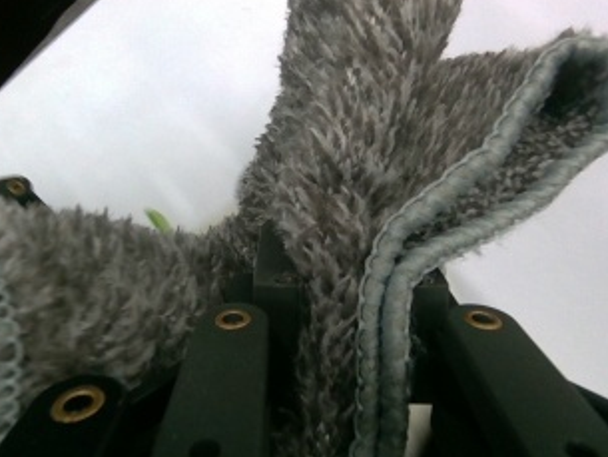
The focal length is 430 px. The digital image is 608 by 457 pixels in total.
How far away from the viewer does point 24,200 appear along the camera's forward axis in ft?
0.48

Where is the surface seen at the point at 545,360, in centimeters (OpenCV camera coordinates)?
(3.5, 1.9, 6.3)

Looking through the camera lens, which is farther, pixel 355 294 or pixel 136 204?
pixel 136 204

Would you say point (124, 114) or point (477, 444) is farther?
point (124, 114)

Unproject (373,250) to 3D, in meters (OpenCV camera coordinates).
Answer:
(0.013, 0.004, 0.082)

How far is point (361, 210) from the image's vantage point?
0.289ft

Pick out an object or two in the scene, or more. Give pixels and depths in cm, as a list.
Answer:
- grey cloth (393, 156): 9.2 cm

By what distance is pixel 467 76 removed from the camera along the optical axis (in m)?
0.09

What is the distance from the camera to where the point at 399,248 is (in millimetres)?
81

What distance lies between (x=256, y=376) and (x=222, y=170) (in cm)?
19.0

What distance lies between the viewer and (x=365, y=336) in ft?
0.26

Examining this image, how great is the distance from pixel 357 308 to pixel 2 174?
29.1 centimetres

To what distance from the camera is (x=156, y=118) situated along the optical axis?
258mm

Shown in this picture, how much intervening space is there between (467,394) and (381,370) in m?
0.02

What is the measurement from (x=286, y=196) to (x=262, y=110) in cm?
15.8

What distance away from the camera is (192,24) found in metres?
0.27

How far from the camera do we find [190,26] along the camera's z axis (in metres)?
0.27

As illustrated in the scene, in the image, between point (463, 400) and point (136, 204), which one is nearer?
point (463, 400)
